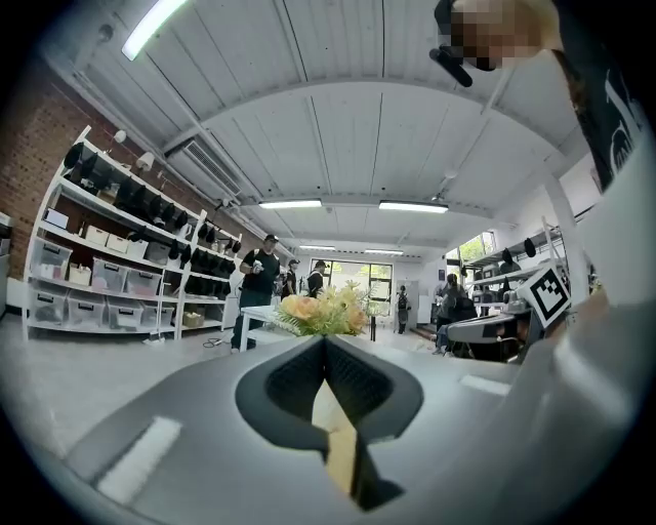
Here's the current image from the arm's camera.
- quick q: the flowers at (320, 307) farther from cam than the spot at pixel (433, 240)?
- No.
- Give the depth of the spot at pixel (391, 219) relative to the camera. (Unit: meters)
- 3.693 meters.
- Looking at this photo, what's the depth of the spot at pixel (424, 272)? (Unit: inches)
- 223.4 inches.
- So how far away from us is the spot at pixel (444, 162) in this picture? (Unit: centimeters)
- 175.2 centimeters.
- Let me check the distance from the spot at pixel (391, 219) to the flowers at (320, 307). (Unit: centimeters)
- 398.4 centimeters.
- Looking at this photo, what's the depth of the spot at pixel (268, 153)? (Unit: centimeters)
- 207.5 centimeters.
